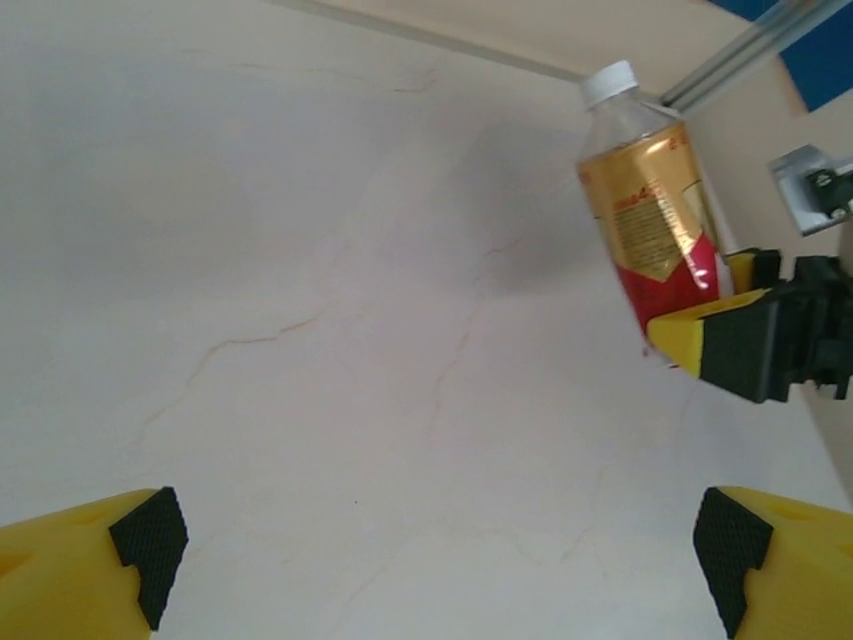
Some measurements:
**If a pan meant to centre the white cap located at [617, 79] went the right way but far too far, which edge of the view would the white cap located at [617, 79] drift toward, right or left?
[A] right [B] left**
B

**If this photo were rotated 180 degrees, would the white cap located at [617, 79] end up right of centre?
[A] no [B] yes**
A

